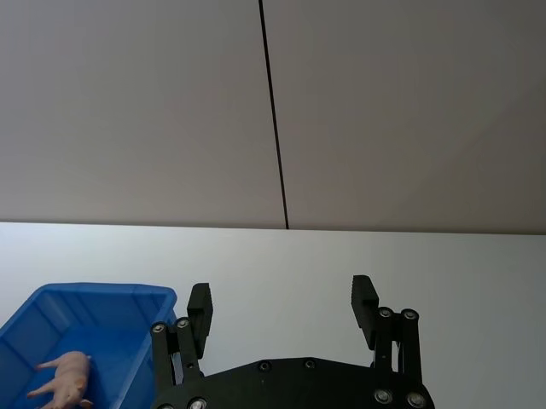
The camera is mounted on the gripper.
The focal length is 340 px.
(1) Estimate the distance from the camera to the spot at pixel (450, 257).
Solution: 0.453 metres
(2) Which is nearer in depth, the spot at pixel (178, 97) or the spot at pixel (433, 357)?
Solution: the spot at pixel (433, 357)
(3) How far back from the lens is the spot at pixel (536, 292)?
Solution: 0.388 metres
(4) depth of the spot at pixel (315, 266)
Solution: 0.473 metres
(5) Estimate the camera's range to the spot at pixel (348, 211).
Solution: 0.514 metres
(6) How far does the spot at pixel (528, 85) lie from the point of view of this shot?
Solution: 0.370 metres
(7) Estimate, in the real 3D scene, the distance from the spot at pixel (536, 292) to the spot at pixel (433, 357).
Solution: 0.159 metres
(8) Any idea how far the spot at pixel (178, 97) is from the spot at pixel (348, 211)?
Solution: 0.297 metres
